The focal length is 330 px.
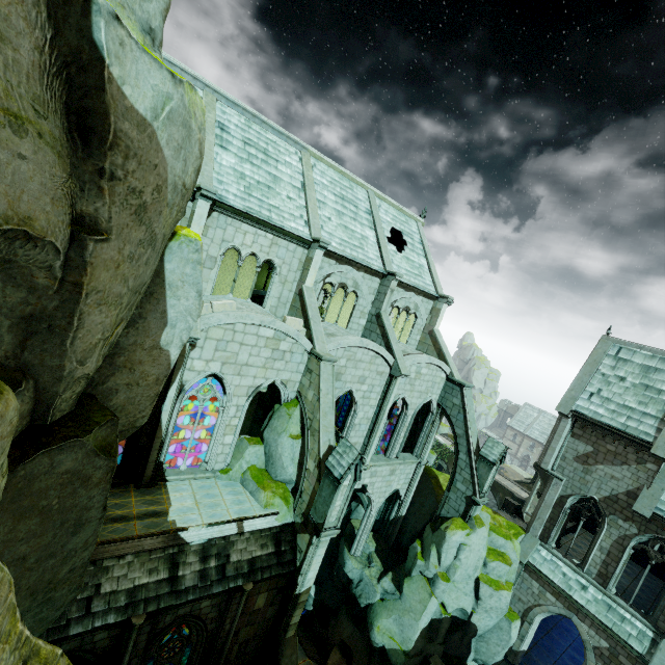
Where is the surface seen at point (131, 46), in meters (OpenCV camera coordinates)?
(-2.87, -4.09, 4.75)

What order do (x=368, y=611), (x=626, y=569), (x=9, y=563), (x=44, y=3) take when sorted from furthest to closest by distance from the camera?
1. (x=626, y=569)
2. (x=368, y=611)
3. (x=9, y=563)
4. (x=44, y=3)

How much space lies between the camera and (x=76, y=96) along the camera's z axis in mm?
4512

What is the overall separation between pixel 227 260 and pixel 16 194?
21.9 m

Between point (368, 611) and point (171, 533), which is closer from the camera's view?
point (171, 533)

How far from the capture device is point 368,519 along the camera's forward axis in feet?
73.3

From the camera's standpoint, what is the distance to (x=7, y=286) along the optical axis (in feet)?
14.9

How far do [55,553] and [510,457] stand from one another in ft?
286

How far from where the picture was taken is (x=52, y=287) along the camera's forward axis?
4.92 metres

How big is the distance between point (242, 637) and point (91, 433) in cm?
1267

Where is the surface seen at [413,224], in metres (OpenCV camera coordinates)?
(6.57, -8.78, 27.14)

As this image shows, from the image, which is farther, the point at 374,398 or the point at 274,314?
the point at 374,398

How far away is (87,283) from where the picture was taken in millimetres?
5152

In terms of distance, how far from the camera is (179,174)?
632cm

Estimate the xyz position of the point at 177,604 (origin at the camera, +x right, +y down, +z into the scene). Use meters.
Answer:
(-5.04, 8.82, 10.79)

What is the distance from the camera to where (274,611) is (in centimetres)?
1385

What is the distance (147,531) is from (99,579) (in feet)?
5.13

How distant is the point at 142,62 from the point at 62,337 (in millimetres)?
4348

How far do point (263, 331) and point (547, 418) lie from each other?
81.9 metres

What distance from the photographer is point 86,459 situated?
5898 mm

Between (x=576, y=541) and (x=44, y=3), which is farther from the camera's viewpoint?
(x=576, y=541)

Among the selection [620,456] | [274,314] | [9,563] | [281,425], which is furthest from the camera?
[620,456]

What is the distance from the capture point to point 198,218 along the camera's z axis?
45.3 ft
